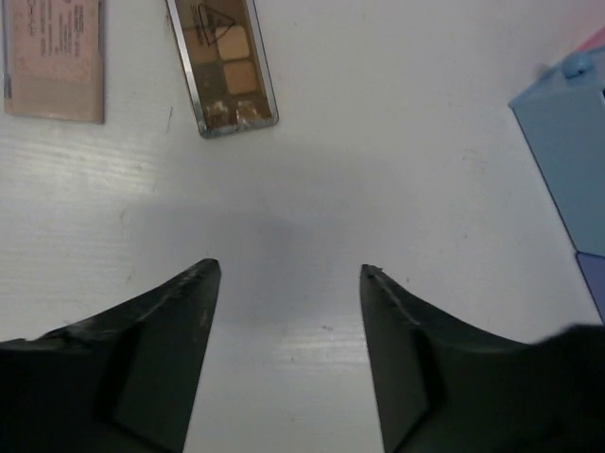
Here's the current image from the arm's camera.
Q1. Looking at the image, how far left or right of the fingertips is the small multicoloured palette near 217,32? Give it in centimeters. No need to be exact.
A1. Left by 5 cm.

Q2. Forward gap along the gripper's axis between gripper tips and the small multicoloured palette near 217,32? Give it in centimeters. No need to be exact.
A2. 15 cm.

